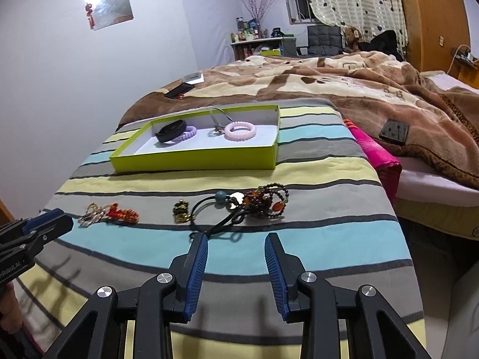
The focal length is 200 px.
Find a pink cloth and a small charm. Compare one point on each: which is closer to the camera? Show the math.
Pink cloth: pixel (386, 165), depth ≈ 33.9 cm
Small charm: pixel (181, 216), depth ≈ 20.8 cm
Compare the depths: 20.8 < 33.9
Answer: small charm
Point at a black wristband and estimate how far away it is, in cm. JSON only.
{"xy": [174, 129], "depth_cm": 34.4}
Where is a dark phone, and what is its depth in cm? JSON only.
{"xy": [185, 87], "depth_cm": 94.5}
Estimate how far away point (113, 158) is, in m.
0.30
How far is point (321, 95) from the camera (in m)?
0.64
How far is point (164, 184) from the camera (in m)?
0.27
